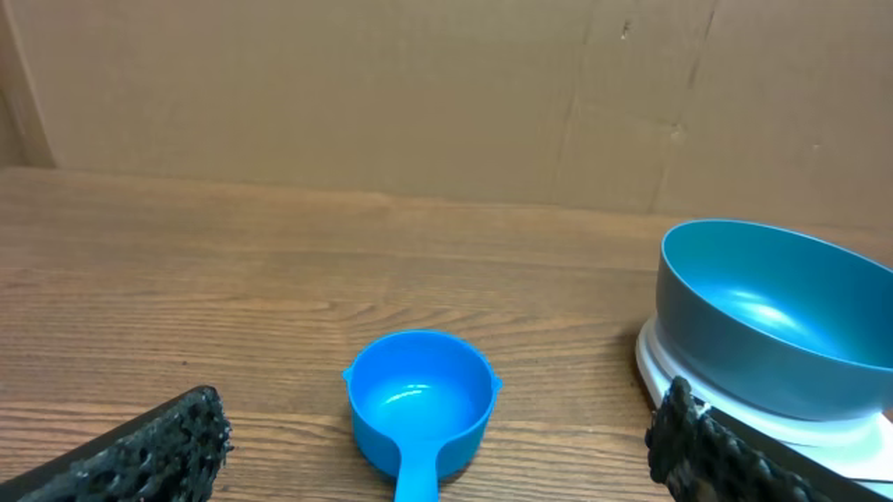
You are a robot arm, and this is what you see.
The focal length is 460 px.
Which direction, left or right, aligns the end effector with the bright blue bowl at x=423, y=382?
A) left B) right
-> A) left
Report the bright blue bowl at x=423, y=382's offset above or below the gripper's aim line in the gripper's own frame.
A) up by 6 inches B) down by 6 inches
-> B) down by 6 inches
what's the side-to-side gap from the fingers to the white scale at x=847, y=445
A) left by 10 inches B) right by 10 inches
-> B) right by 10 inches
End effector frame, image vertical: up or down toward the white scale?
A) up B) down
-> B) down
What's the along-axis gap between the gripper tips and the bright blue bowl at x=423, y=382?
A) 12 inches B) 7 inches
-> B) 7 inches
